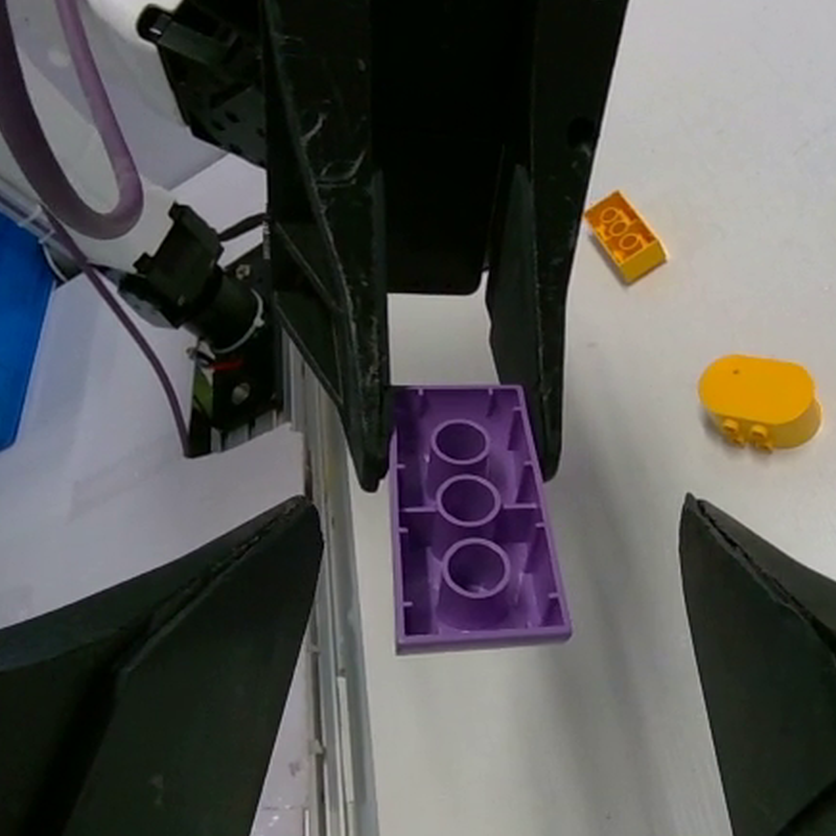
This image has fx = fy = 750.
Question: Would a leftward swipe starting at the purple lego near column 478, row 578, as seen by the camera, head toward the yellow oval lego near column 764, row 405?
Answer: no

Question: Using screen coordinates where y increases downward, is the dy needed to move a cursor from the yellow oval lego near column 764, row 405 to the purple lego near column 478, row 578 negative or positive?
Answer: positive

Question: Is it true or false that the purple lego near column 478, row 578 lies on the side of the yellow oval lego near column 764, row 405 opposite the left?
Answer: false

